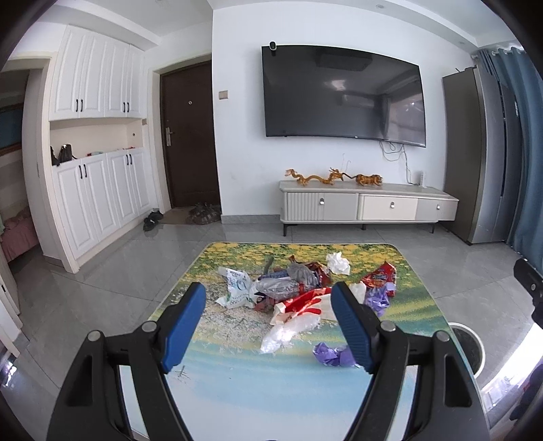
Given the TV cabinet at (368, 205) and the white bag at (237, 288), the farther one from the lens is the TV cabinet.
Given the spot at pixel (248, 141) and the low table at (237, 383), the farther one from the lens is the spot at pixel (248, 141).
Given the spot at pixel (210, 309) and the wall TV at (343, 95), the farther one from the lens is the wall TV at (343, 95).
